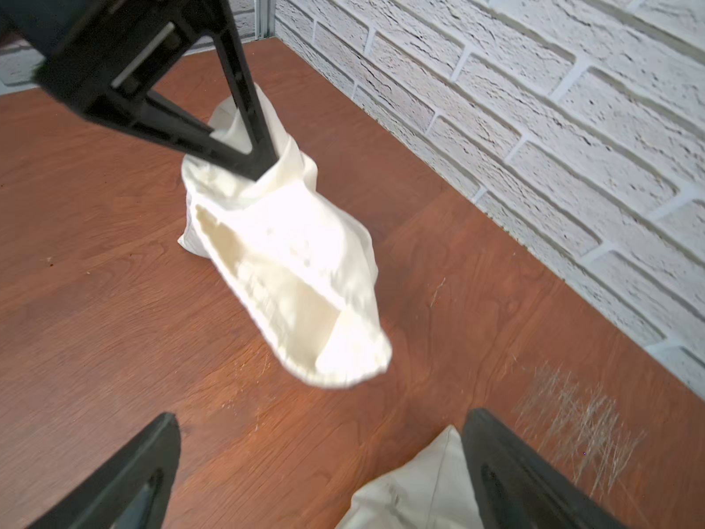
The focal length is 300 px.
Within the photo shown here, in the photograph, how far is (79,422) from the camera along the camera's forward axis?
24.0 cm

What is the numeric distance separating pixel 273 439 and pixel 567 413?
338 mm

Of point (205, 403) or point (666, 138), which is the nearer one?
point (205, 403)

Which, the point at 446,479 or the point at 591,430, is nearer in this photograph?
the point at 446,479

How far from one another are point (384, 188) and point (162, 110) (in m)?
0.402

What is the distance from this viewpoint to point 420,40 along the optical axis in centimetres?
48.2

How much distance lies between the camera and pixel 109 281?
0.995ft

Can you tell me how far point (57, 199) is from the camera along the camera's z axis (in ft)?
1.091

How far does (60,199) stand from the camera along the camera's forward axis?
1.094 ft

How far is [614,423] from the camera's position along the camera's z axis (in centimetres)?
38.4

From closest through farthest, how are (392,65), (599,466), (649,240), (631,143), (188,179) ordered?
(188,179) → (599,466) → (631,143) → (649,240) → (392,65)

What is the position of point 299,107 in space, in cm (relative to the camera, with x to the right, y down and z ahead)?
(-10.2, -27.5, 54.7)

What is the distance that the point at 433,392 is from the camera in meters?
0.343

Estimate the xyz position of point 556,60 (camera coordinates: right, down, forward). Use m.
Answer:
(0.249, -0.235, 0.388)

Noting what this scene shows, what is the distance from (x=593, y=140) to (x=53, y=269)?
0.653 meters

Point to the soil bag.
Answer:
(283, 256)

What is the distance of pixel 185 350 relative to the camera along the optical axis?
292 millimetres

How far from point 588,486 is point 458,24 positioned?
55.4 cm
